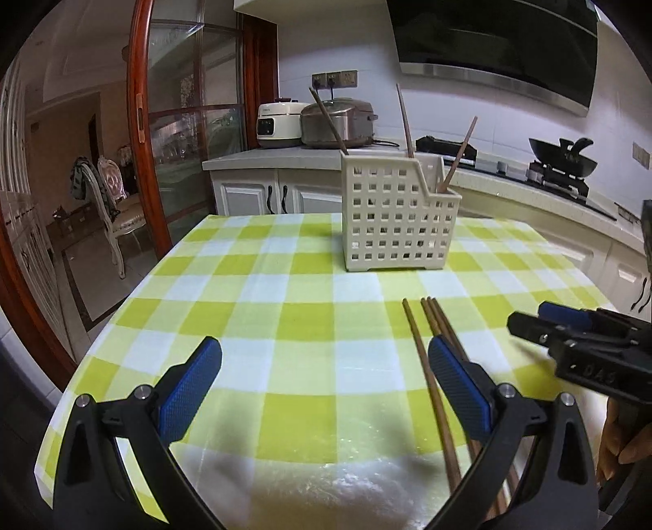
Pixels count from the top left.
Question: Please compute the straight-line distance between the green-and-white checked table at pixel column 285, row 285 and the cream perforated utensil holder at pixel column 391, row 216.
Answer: 152 mm.

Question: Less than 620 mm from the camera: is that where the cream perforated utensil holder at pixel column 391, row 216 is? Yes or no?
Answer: Yes.

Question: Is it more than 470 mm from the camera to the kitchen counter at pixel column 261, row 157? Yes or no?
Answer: Yes.

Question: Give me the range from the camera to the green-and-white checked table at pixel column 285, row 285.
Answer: 305 mm.

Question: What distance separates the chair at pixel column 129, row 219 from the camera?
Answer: 1564 mm.

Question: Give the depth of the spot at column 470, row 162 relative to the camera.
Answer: 657 mm.

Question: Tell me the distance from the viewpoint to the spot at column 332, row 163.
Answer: 673 mm.

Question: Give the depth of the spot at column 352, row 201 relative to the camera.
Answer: 273 mm.

